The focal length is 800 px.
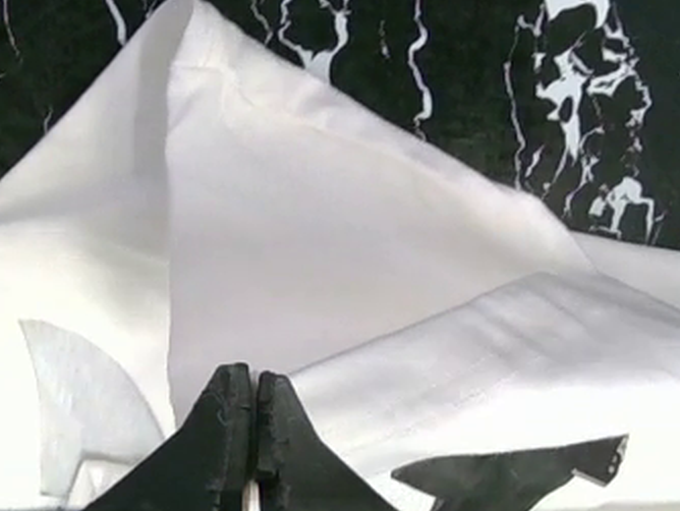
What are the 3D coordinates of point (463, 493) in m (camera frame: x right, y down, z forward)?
(0.049, 0.095, 0.319)

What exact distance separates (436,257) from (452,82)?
3.08 inches

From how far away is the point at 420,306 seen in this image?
238 millimetres

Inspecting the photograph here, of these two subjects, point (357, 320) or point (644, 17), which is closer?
point (357, 320)

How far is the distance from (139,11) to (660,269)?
225 millimetres

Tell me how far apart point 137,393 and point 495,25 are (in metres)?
0.180

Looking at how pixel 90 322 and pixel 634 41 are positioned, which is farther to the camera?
pixel 634 41

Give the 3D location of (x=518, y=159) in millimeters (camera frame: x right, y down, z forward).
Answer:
(66, -35, 305)

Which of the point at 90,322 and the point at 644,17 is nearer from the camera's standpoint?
the point at 90,322

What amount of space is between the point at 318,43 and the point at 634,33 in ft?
0.416

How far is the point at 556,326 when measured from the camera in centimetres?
24.1

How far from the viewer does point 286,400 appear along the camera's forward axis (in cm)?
12.2

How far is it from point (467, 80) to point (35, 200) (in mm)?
155

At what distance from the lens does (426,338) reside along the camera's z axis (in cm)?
23.0

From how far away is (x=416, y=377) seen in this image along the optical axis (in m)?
0.229

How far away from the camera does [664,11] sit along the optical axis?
0.316m

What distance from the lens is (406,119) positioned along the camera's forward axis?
0.284m

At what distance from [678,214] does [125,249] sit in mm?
225

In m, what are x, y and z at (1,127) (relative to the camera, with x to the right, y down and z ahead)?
(-0.103, -0.039, 0.235)

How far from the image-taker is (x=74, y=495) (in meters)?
0.262

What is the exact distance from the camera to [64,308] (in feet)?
0.804
